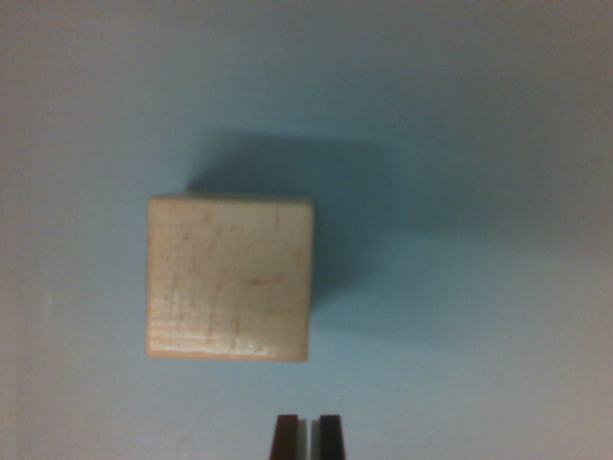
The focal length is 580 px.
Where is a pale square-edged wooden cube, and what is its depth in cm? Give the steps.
Pixel: (231, 256)
Opposite edges: (147, 274), (310, 279)
Span in the image = √((310 - 147)² + (279 - 274)²) = 163 px
Real span ≈ 4.4 cm
Depth = focal length × real span / span in the image = 580 × 4.4 / 163 = 15.7 cm
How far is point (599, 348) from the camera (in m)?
0.203
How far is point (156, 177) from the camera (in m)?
0.198
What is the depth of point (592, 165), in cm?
19.7
